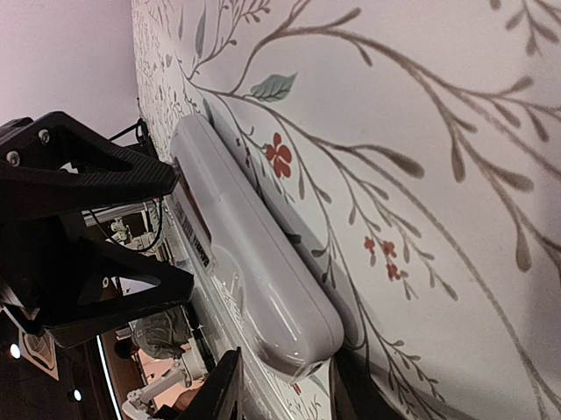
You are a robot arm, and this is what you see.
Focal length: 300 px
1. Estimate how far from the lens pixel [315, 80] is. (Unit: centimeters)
The depth is 6.7cm.
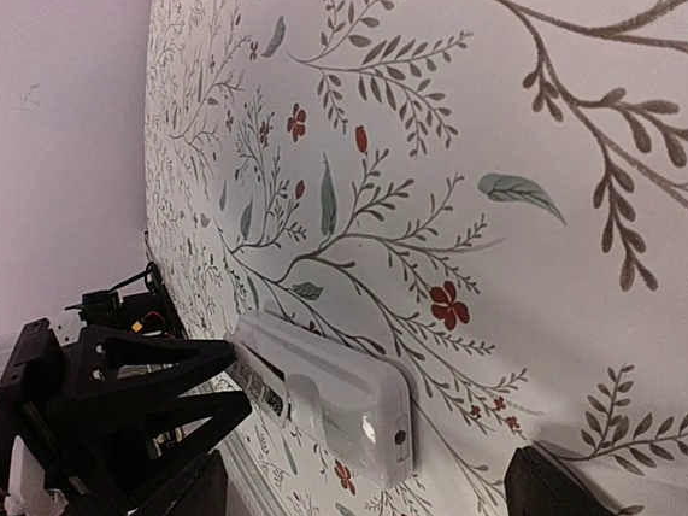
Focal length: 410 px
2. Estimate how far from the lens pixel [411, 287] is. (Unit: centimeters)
The depth is 12.5cm.
